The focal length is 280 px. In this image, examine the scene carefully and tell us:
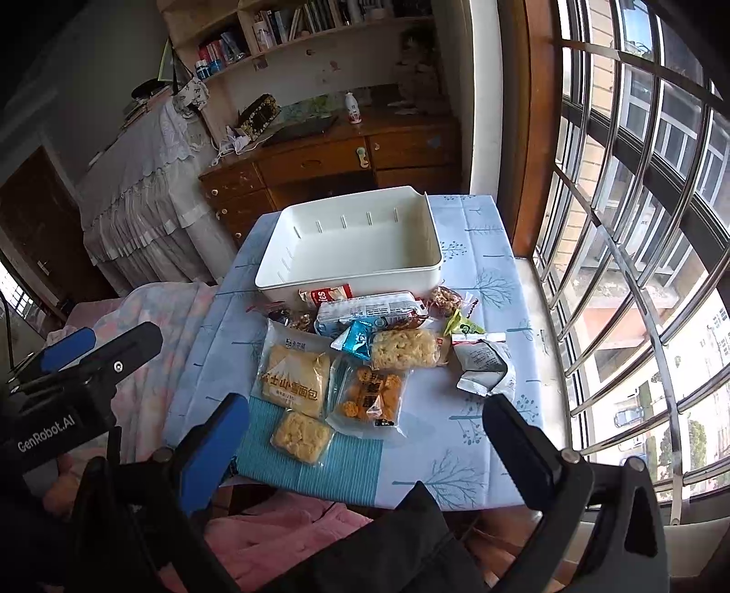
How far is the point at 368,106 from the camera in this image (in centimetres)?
109.0

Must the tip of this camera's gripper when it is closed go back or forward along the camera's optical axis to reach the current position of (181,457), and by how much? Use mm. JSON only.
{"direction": "back", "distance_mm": 60}

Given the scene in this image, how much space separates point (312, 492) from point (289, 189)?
127.8 centimetres

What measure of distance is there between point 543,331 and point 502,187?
0.496 metres

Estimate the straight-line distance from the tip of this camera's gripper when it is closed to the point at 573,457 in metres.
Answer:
0.095

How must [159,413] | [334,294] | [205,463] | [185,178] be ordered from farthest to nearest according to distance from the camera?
[185,178] → [159,413] → [334,294] → [205,463]

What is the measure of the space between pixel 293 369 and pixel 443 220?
1.416 ft

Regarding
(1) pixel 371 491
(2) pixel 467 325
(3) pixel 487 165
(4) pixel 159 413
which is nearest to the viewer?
(1) pixel 371 491

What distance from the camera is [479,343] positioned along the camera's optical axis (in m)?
0.354

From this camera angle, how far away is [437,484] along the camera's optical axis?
0.964 feet

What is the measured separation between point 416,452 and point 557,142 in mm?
798

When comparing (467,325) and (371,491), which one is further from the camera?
(467,325)

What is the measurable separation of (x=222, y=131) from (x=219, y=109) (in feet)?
0.458

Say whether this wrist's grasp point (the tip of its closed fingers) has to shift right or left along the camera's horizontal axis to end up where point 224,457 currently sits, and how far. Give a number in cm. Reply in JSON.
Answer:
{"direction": "left", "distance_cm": 5.6}

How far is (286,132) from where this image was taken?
999 millimetres

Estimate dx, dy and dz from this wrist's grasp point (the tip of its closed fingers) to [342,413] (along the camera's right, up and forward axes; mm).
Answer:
(-31, -92, 215)

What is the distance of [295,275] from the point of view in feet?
1.808

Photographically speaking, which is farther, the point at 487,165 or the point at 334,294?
the point at 487,165

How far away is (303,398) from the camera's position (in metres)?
0.372

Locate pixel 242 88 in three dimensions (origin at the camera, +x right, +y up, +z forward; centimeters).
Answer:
(-67.8, 123.9, 104.4)

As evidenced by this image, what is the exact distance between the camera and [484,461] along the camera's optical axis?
297mm

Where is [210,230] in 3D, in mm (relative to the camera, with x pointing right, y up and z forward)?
(-823, 442, 1264)

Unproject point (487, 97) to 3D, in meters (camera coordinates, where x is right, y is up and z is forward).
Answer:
(0.316, 0.561, 0.509)

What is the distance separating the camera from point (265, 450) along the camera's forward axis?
35.8 centimetres

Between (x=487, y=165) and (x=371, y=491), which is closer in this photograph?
(x=371, y=491)

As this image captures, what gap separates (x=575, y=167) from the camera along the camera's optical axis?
0.457 m

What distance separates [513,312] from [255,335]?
451mm
